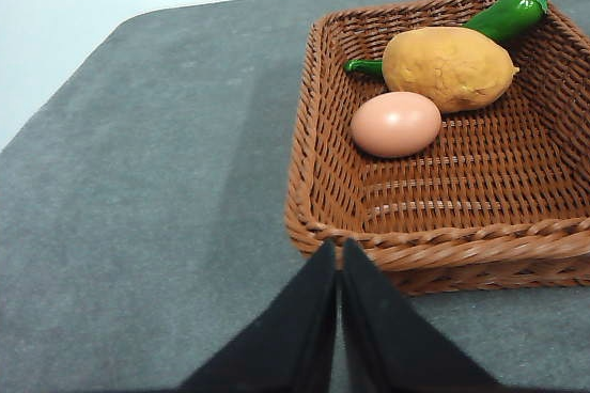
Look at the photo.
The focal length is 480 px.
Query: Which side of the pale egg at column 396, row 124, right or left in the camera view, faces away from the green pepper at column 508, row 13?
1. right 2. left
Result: 2. left
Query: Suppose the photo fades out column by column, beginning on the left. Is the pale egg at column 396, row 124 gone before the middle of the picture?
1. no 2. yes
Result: 1. no
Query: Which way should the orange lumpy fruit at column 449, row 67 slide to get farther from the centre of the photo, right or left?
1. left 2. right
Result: 2. right
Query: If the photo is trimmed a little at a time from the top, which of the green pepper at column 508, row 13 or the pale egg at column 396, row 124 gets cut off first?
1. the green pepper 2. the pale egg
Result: 1. the green pepper
